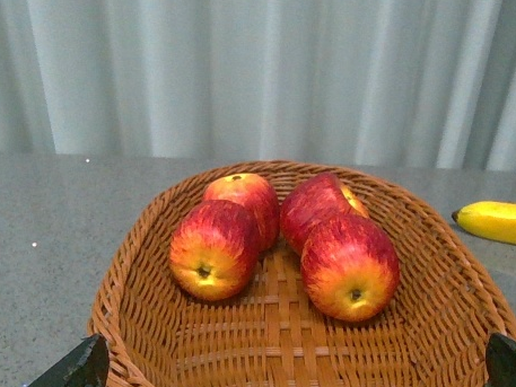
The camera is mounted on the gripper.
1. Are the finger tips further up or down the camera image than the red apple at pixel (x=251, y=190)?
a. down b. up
a
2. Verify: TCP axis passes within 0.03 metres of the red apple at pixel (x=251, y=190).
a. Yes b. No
b
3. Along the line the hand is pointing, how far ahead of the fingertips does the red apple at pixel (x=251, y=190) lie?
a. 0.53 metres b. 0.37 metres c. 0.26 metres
c
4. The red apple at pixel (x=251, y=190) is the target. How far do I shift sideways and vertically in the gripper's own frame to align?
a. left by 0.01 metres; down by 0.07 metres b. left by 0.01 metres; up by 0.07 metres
a
